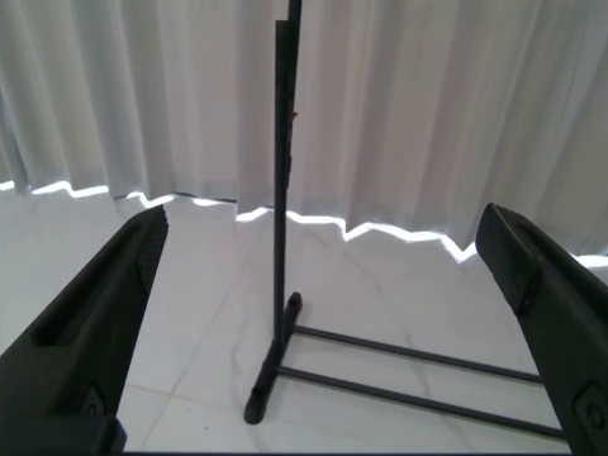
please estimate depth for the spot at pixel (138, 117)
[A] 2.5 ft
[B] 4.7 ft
B
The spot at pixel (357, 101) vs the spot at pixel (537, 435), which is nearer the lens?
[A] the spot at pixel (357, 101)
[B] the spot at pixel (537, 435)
B
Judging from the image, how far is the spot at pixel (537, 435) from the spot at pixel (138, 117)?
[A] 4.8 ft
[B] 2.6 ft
A
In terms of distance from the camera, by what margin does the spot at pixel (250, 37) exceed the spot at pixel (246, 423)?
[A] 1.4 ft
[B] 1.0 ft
A
